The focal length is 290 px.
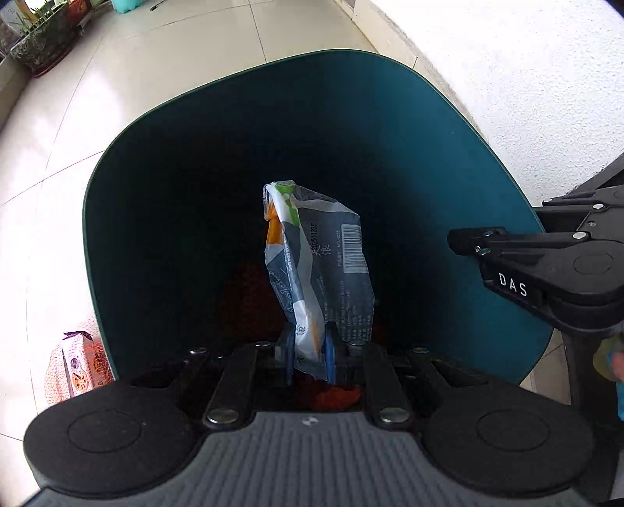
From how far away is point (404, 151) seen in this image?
0.22 meters

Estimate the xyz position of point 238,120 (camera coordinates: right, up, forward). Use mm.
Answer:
(-53, 109, 192)

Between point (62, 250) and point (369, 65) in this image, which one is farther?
point (62, 250)

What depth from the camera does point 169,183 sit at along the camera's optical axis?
0.20 meters

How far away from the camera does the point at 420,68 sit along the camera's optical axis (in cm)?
49.3

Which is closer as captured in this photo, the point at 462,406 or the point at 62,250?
the point at 462,406

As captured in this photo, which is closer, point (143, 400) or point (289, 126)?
point (143, 400)

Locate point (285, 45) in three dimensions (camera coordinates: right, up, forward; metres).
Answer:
(-0.067, 0.591, 0.612)

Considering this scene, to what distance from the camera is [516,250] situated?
0.443 feet

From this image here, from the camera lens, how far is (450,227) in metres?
0.21

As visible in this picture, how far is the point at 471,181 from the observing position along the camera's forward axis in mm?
178

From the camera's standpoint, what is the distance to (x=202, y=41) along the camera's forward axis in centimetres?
61.9

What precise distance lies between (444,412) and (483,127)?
1.739 feet

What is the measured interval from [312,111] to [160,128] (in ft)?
0.38

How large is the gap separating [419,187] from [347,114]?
0.09 m

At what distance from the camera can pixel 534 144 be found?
31.5 centimetres

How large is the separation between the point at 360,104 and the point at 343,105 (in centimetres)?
1.4

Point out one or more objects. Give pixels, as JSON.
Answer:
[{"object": "wrapper", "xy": [320, 265]}]
